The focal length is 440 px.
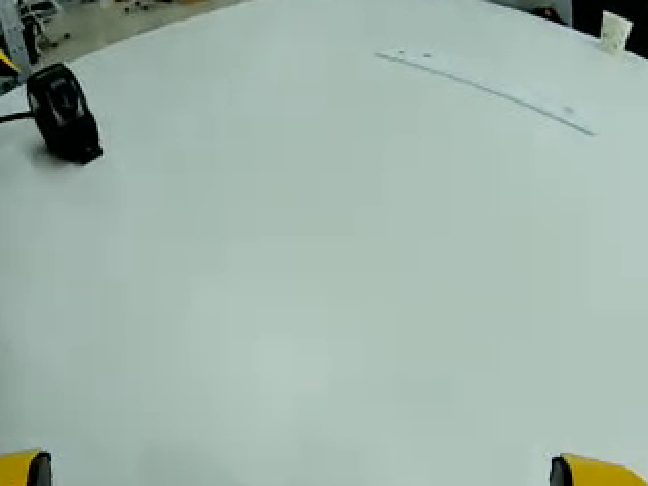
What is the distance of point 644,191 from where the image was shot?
30.7 centimetres

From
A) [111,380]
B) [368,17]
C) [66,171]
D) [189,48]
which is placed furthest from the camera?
[368,17]

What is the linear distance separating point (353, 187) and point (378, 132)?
0.270 feet

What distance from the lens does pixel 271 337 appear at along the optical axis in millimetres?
220

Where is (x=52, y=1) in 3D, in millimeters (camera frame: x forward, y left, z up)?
(3563, 2967, 2705)

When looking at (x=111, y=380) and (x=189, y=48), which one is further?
(x=189, y=48)

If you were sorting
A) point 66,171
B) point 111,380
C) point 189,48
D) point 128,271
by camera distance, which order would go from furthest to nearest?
point 189,48
point 66,171
point 128,271
point 111,380

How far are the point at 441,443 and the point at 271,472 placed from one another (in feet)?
0.253

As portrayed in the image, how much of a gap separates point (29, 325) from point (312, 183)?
0.709ft

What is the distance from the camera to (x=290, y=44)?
52.8 centimetres

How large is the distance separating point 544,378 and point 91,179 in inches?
13.97

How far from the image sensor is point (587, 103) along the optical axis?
16.83 inches

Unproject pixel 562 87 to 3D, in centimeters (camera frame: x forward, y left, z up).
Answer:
(45.3, -29.6, 19.1)

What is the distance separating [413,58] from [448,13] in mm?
277

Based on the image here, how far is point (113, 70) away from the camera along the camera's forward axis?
51.5 centimetres

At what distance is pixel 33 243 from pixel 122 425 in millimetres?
173

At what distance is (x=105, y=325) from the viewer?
0.731 ft

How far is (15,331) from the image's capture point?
0.216m

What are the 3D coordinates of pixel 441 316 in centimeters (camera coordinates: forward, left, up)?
(22.8, -6.4, -4.0)

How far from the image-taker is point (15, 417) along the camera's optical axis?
177 millimetres

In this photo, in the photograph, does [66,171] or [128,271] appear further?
[66,171]

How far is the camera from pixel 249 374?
0.672 ft
